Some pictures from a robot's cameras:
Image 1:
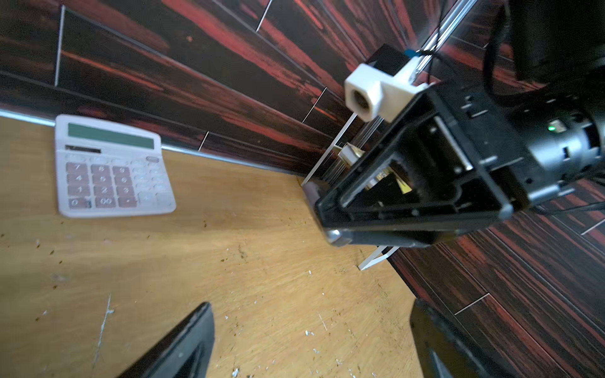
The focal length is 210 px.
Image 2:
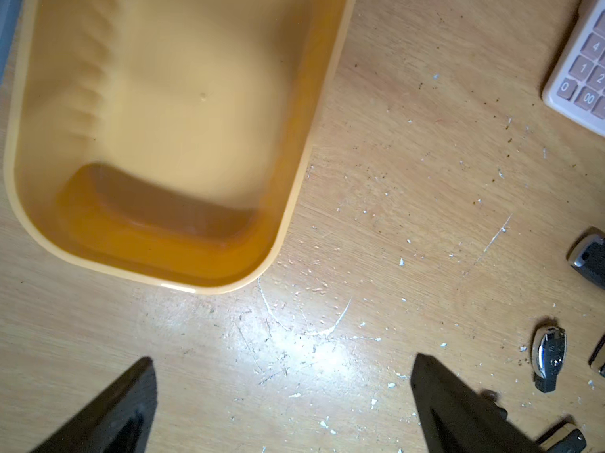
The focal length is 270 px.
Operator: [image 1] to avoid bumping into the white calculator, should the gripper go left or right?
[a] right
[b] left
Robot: a
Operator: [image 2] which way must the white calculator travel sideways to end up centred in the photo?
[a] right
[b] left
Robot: b
